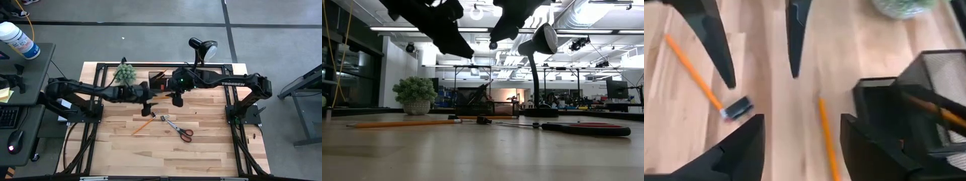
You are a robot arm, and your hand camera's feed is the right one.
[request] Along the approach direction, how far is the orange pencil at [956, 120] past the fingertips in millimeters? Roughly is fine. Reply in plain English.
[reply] The approach-axis offset between the TCP and the orange pencil at [956, 120] is 111 mm.
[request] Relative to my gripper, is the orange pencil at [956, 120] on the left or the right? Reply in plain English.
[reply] With the gripper as reference, the orange pencil at [956, 120] sits to the right.
